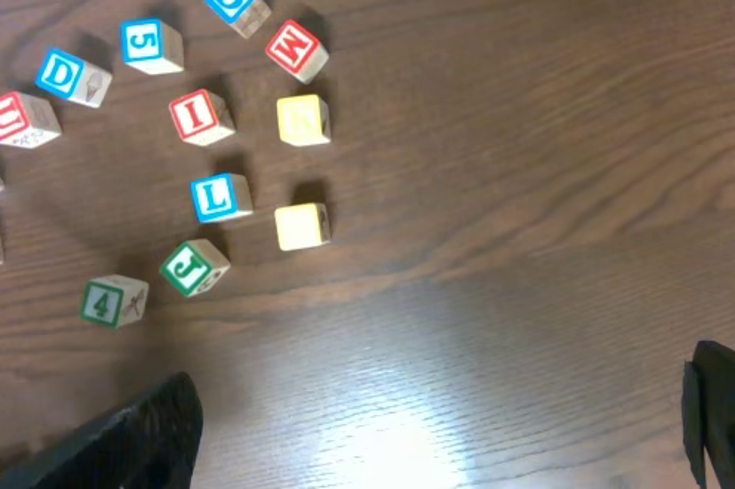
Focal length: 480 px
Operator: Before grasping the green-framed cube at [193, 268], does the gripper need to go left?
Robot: yes
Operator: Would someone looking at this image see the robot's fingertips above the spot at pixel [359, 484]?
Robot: Yes.
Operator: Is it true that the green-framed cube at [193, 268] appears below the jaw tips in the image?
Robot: No.
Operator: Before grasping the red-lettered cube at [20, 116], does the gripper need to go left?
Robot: yes
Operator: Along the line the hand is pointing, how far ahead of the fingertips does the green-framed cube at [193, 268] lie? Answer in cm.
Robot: Roughly 23.1 cm.
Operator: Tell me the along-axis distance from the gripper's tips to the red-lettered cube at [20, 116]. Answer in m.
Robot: It's 0.280 m.
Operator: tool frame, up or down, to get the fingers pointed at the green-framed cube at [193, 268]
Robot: Go down.
